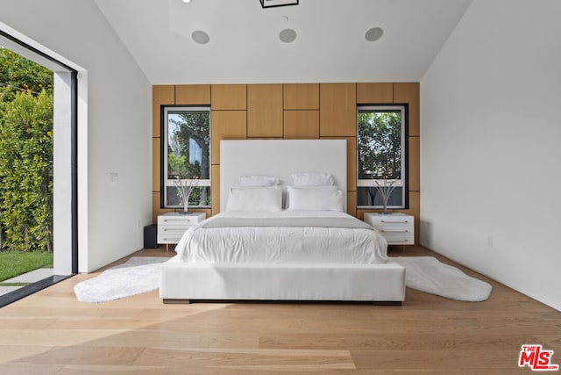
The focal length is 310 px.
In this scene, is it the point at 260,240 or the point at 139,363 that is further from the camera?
the point at 260,240

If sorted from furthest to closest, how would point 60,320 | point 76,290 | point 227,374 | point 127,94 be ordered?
1. point 127,94
2. point 76,290
3. point 60,320
4. point 227,374

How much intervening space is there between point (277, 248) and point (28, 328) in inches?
68.9

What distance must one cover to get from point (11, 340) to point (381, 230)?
3.76 meters

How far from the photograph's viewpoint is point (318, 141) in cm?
446

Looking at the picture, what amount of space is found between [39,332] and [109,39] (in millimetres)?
3175

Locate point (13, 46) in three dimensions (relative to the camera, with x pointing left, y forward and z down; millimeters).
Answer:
(2219, 2545, -1173)

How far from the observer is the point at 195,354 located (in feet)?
5.65

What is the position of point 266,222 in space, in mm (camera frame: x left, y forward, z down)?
(126, 2666, 305)

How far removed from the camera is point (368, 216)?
169 inches

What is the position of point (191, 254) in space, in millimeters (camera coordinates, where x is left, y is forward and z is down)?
(722, 2482, 540)

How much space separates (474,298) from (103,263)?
3718 mm

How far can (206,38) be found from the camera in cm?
391

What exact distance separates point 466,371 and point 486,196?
83.5 inches

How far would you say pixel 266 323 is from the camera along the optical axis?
210 centimetres

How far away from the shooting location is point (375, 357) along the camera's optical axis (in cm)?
168

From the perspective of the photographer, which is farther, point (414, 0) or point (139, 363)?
point (414, 0)

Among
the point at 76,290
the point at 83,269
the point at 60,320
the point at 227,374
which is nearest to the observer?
the point at 227,374

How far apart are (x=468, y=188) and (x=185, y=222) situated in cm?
350

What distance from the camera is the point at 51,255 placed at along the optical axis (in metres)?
3.73

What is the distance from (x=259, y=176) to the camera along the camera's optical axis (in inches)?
174

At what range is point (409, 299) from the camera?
100 inches

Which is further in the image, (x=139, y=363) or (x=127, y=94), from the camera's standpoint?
(x=127, y=94)
